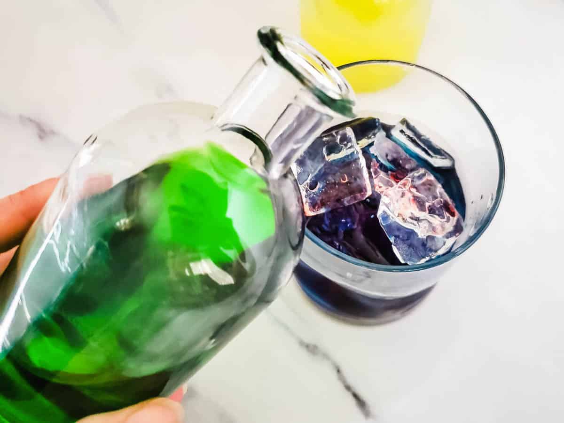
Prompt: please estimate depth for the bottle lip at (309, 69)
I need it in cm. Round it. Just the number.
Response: 27

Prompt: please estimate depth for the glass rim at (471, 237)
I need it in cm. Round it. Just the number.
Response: 32

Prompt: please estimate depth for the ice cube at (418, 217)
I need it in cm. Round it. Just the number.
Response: 36

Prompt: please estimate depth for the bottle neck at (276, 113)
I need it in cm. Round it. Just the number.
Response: 28

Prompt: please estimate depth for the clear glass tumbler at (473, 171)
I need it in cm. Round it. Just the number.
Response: 37

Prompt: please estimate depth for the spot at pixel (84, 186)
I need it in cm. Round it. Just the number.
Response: 30

